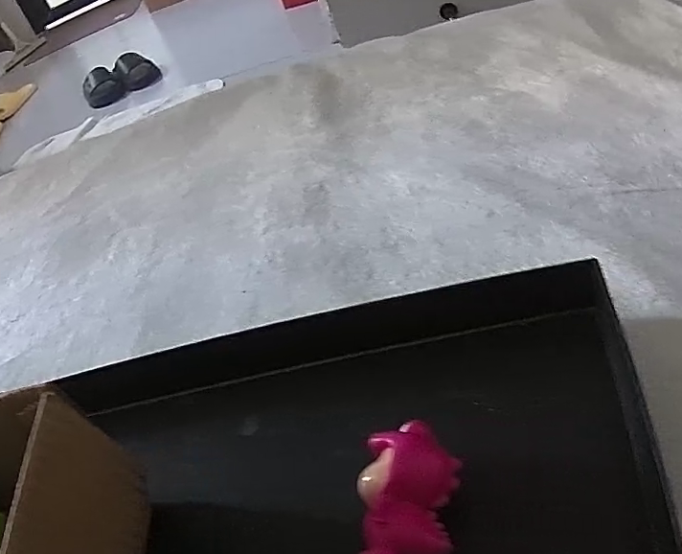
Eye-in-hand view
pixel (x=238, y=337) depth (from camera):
36 centimeters
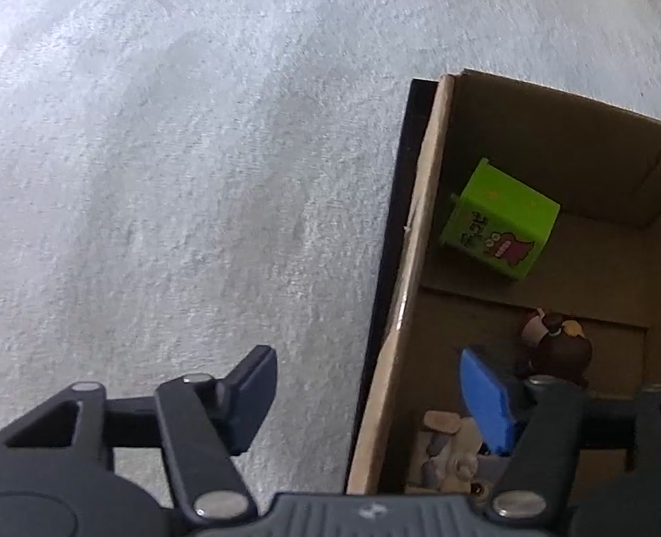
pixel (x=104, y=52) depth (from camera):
40 centimeters
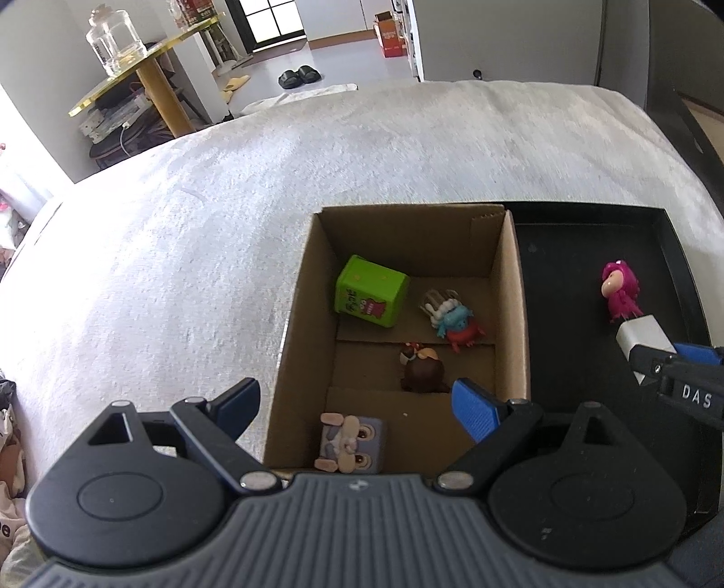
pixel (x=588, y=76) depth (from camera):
107 centimeters
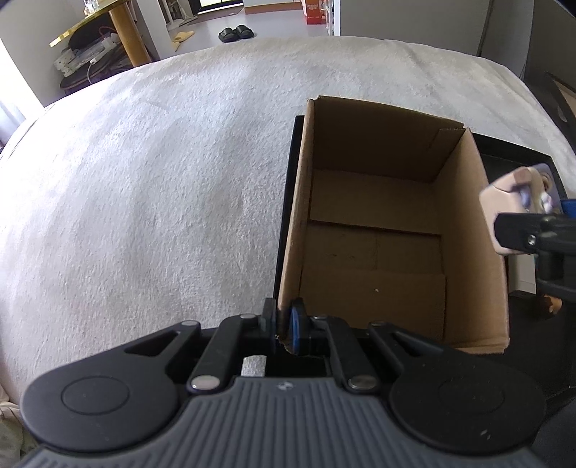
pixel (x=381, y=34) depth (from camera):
110 centimeters
